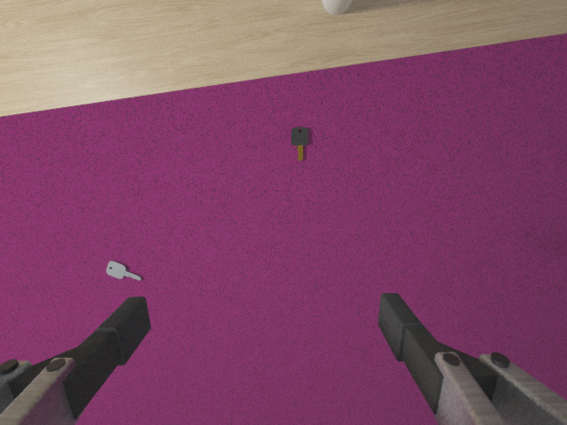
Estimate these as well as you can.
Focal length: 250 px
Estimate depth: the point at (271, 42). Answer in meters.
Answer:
About 0.786 m
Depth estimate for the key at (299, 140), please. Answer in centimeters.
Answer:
About 29.2 cm
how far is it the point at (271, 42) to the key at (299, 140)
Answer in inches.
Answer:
About 26.5 in
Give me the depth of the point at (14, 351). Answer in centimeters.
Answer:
About 39.8 cm
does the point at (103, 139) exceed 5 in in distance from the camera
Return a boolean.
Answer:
True
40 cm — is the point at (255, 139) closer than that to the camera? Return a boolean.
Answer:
True
